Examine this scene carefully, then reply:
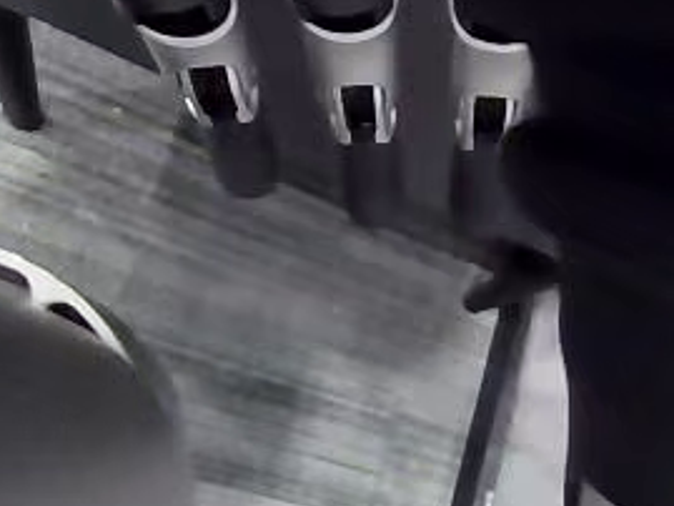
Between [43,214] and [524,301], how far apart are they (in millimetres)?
409

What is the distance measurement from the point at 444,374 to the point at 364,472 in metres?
0.11

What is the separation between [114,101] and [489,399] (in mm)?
407

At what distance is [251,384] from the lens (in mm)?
662

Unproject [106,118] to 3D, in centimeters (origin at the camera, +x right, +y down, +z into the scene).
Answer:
(-18.0, -10.7, 69.6)

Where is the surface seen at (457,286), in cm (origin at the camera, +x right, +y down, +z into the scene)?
(11.4, 3.1, 71.6)

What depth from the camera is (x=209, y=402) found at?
2.148 feet

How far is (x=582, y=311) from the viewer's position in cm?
6.0

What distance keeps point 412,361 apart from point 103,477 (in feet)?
1.86

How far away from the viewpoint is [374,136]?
14.9 cm

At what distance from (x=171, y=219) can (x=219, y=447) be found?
19.3cm

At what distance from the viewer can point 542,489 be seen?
0.60 metres

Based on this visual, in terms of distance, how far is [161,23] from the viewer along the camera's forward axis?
0.412 ft

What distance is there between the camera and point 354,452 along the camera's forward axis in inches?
26.06

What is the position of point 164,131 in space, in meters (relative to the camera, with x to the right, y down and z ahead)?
(-0.138, -0.100, 0.704)

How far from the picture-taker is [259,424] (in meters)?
0.66

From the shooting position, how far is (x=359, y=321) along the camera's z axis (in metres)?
0.69

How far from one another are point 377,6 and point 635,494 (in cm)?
8.3
